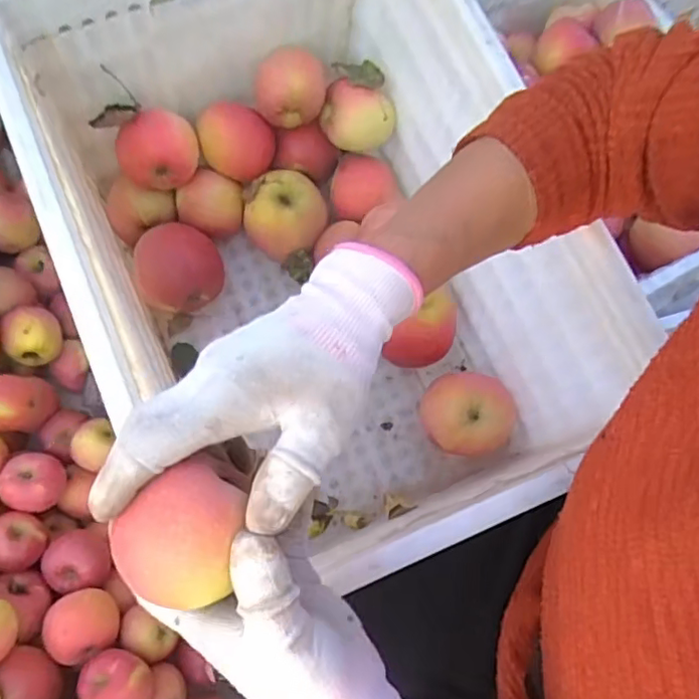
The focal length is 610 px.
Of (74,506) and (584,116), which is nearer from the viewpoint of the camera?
(584,116)

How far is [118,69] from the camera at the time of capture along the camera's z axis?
0.544m

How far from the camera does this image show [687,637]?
0.211 meters

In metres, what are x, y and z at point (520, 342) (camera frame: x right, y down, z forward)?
(0.153, -0.004, 0.569)

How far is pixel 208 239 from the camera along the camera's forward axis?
635mm

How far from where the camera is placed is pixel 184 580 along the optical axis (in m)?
0.250

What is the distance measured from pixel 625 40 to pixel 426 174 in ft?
0.962

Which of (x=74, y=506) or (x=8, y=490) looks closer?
(x=8, y=490)

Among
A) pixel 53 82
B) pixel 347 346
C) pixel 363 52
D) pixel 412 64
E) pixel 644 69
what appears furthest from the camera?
pixel 363 52

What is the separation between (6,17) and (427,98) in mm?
340

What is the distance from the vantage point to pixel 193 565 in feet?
0.813

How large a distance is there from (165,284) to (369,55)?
303 mm

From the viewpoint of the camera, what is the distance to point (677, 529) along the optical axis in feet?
0.724

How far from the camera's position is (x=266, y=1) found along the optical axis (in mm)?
558

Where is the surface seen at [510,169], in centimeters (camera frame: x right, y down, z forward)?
(8.1, -9.1, 32.9)

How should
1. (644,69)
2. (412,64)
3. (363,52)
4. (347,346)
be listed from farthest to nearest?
(363,52)
(412,64)
(644,69)
(347,346)

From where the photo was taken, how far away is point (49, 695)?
65.8cm

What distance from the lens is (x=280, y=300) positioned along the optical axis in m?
0.679

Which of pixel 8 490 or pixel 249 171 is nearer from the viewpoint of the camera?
pixel 249 171

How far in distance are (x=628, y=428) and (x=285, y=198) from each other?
45.4 centimetres

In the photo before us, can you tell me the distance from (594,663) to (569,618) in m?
0.020

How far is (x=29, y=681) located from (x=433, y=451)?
1.752ft

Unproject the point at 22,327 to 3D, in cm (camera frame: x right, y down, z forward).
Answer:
(-44.4, -2.8, 80.6)
